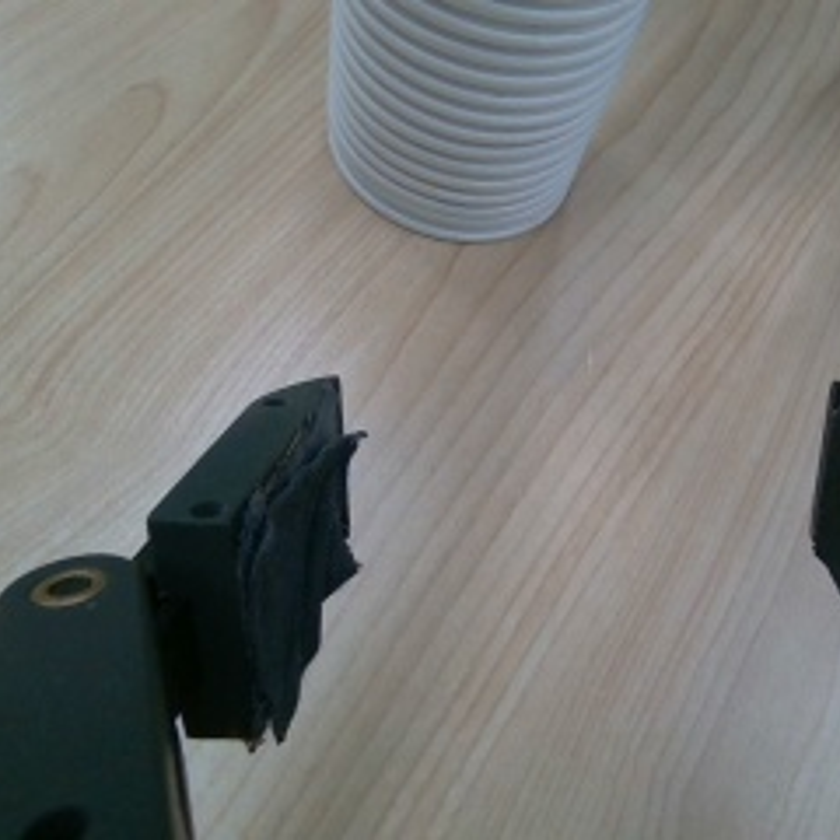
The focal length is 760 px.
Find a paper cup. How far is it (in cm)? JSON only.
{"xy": [467, 78], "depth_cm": 16.1}
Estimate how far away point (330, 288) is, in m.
0.20
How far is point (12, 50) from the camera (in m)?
0.20
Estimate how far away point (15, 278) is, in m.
0.18
